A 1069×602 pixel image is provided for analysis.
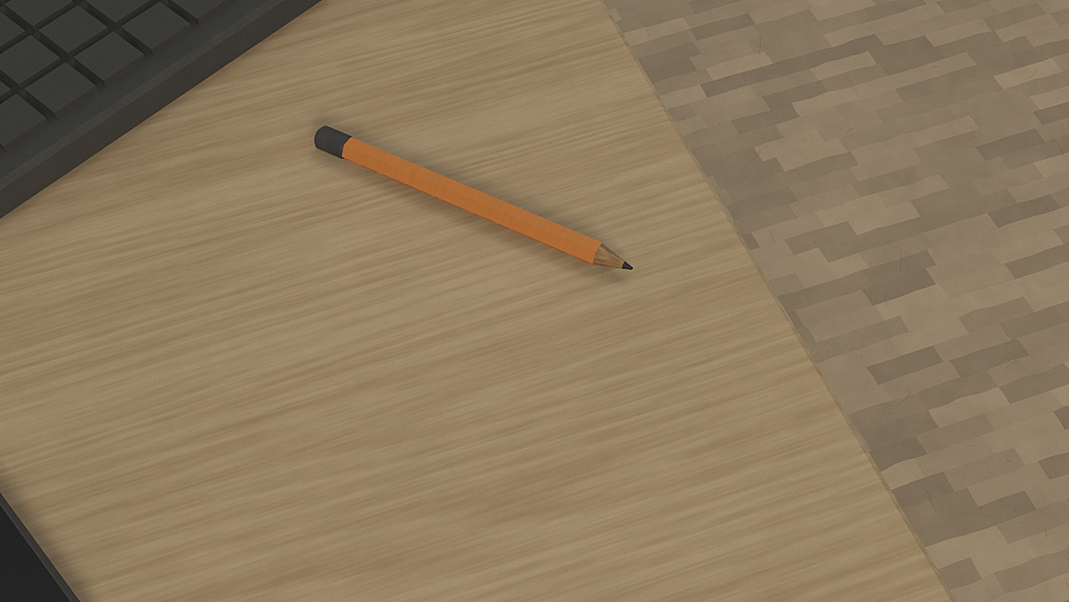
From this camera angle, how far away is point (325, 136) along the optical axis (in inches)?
19.85

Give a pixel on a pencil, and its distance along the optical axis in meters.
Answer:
(467, 199), 0.487 meters

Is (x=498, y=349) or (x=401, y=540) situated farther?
(x=498, y=349)

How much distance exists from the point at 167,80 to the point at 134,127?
18 millimetres

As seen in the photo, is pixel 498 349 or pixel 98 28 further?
pixel 98 28

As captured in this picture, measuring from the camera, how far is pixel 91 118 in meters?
0.503

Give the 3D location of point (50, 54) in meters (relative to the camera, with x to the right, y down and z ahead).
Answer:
(-0.155, -0.079, 0.518)

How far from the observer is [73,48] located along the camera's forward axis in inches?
20.43

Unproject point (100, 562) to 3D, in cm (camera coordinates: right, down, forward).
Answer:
(-11.3, 6.8, 42.2)

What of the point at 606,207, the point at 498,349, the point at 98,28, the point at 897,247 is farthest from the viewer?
the point at 897,247

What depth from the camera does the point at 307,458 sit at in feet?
1.443

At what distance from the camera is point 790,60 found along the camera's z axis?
1.389m

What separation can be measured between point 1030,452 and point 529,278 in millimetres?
758

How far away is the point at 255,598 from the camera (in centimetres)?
41.4

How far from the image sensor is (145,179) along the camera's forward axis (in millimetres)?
506

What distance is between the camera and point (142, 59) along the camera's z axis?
1.696 feet

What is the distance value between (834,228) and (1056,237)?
0.170 m

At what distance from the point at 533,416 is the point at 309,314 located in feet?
0.246
